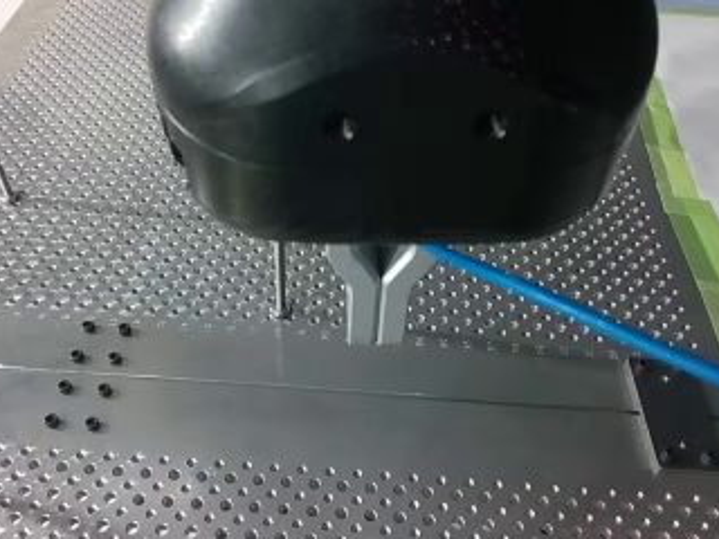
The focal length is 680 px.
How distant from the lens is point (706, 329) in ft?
1.99

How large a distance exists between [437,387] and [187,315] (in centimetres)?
21.9

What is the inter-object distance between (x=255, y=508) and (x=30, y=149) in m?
0.48

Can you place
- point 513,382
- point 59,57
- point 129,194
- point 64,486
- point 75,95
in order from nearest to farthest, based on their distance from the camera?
point 64,486 < point 513,382 < point 129,194 < point 75,95 < point 59,57

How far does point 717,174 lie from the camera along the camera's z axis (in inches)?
30.21

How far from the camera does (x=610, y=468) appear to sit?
508 millimetres

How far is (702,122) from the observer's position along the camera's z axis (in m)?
0.84

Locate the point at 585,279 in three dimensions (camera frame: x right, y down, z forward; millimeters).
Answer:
(206, 9, 640)

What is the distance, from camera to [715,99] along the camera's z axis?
0.88 meters

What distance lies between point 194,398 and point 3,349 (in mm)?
167

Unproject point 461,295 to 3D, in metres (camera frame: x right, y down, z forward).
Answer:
(0.091, 0.023, 0.617)

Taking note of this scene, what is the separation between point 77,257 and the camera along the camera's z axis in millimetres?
618

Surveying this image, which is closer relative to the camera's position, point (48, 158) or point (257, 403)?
point (257, 403)

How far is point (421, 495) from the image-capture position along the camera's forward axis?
482mm

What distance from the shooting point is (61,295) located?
1.922 feet

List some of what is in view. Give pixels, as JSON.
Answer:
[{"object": "blue cable", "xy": [587, 317]}]

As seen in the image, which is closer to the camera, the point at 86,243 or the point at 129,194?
the point at 86,243

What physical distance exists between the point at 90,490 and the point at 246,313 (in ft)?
0.62
